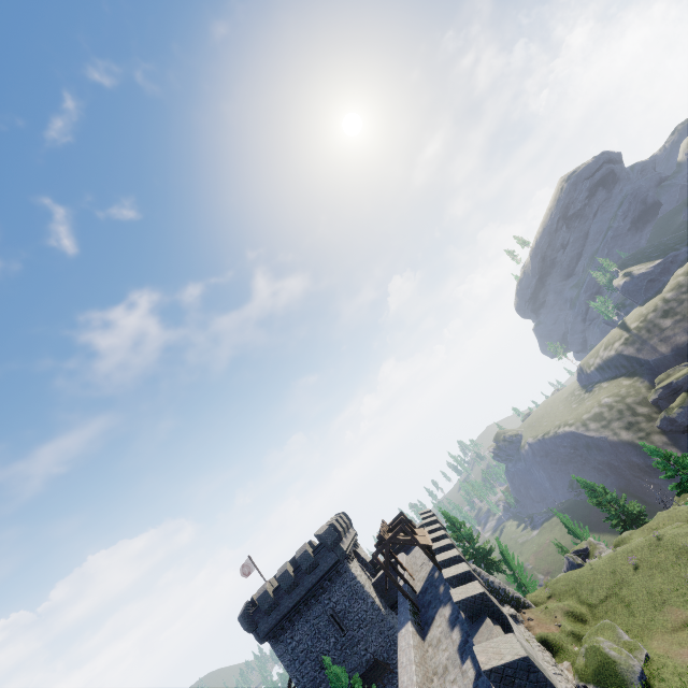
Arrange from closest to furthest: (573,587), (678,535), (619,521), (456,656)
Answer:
(456,656) < (678,535) < (573,587) < (619,521)

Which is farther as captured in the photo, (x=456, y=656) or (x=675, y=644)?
(x=675, y=644)

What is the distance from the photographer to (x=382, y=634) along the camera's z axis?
30734 millimetres

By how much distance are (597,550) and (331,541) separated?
101ft

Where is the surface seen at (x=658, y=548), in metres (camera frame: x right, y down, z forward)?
(26.58, 17.31, 29.08)

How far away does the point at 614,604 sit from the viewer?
2830 centimetres

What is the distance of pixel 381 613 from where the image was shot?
1232 inches

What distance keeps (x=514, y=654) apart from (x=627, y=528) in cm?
4564

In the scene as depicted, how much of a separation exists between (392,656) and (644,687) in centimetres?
1831

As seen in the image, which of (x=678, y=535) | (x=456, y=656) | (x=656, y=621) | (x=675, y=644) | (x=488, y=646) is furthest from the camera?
(x=678, y=535)

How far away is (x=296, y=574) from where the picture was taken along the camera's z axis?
107 ft

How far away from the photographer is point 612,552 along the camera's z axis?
34.9 meters

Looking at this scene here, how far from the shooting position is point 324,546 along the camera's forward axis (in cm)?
3312

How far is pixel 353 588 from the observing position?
32.2 meters

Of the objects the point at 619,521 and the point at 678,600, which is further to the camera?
the point at 619,521

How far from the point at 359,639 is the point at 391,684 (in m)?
4.07

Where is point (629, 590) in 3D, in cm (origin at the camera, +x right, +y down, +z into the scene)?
(2328, 2013, 2806)

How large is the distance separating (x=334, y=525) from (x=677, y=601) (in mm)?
27006

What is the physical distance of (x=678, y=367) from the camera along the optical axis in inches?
2894

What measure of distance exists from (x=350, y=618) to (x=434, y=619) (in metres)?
15.7

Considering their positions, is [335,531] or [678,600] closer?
[678,600]

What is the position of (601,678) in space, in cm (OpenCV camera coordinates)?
(1589, 2067, 2123)

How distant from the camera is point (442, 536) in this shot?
25344 mm
